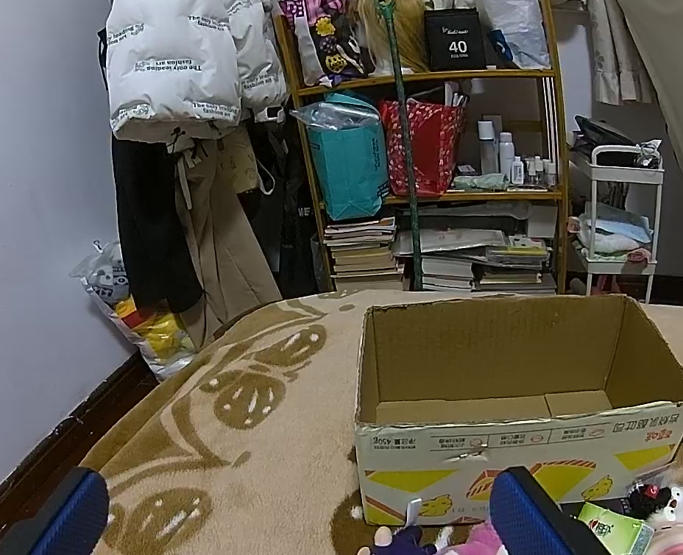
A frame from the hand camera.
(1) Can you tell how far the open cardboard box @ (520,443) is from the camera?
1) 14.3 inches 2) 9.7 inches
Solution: 2
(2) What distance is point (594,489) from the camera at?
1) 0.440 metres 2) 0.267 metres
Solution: 2
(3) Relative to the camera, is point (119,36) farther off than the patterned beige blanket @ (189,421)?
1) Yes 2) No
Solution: 1
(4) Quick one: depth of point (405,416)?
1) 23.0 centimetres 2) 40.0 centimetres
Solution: 2
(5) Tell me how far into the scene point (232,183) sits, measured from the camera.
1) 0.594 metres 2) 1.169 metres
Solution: 2
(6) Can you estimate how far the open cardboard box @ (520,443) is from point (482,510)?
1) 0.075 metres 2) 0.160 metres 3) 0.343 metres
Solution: 1
